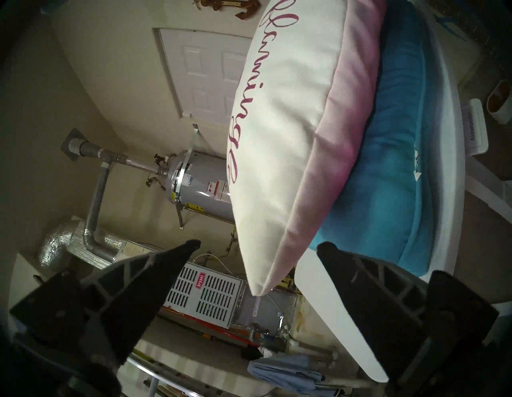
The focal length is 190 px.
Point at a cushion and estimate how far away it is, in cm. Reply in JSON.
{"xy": [306, 90], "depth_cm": 14.8}
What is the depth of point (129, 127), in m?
2.142
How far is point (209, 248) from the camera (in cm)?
213.2
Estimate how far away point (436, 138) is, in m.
0.181
